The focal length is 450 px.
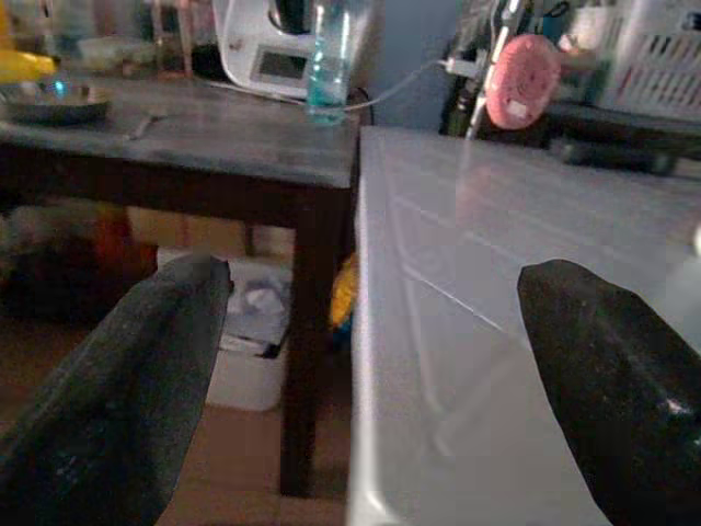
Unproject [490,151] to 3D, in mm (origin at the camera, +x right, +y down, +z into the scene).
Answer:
(243, -183, 776)

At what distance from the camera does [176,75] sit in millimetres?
997

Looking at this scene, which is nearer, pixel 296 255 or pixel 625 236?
pixel 625 236

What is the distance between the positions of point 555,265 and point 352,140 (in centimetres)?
64.7

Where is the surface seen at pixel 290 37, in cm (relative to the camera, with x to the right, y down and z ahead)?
(-12.1, -44.2, 89.7)

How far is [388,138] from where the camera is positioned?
770 millimetres

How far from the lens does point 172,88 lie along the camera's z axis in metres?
0.879

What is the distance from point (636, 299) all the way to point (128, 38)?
1156 mm

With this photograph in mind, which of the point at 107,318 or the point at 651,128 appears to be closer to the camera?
the point at 107,318

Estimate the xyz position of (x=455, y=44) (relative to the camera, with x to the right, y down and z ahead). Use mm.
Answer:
(224, -455, 951)

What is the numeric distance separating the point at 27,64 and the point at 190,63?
413 mm

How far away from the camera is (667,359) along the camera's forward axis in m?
0.063

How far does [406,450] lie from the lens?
0.185 m

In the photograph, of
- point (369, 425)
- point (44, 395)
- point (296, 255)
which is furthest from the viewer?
point (296, 255)

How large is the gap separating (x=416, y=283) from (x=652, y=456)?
0.285 meters

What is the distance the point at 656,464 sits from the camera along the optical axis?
0.199 ft

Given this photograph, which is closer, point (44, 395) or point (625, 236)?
point (44, 395)

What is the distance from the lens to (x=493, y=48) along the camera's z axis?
0.794m

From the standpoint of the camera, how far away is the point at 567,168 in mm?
739

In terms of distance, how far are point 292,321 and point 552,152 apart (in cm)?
54.4

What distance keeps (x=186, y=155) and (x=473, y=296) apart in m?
0.394

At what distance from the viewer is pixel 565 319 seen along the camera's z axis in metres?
0.082

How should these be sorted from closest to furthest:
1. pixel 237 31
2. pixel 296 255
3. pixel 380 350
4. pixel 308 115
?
pixel 380 350 → pixel 296 255 → pixel 308 115 → pixel 237 31
